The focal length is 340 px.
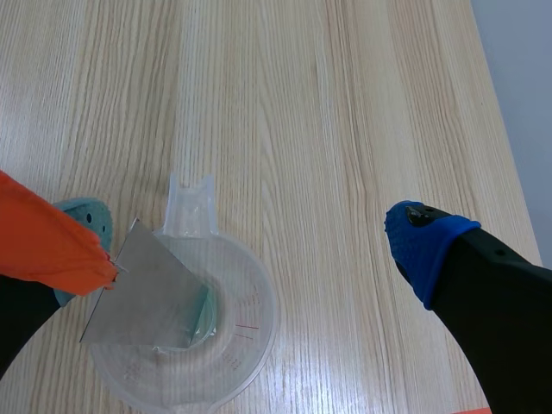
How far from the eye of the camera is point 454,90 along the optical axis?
1.407ft

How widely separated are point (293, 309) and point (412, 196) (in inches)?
6.99

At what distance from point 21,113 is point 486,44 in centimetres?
72.7

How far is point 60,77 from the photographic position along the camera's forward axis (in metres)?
0.285

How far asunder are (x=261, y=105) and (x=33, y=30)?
0.684 feet

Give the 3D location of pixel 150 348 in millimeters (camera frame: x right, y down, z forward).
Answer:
(-94, 103, 241)

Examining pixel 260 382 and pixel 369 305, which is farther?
pixel 369 305

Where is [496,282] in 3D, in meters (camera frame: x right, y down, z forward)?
(0.046, 0.017, 0.072)

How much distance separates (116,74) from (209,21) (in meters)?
0.114

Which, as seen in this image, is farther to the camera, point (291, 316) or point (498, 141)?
point (498, 141)

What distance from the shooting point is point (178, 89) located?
0.314m

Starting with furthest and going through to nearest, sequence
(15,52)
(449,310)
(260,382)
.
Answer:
(15,52) > (260,382) > (449,310)

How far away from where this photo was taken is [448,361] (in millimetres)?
313

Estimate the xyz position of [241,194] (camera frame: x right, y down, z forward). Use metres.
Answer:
(-0.035, -0.010, 0.302)

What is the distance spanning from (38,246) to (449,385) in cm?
35.0

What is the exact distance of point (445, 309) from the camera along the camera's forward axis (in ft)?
0.292

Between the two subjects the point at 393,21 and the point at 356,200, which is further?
the point at 393,21

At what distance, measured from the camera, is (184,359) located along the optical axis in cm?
24.7

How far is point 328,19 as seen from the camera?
0.399 m

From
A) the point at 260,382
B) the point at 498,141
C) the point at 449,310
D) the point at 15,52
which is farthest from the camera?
the point at 498,141

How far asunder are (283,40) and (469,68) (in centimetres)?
26.6

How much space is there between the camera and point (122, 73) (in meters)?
0.302

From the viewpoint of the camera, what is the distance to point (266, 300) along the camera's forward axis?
0.632 feet
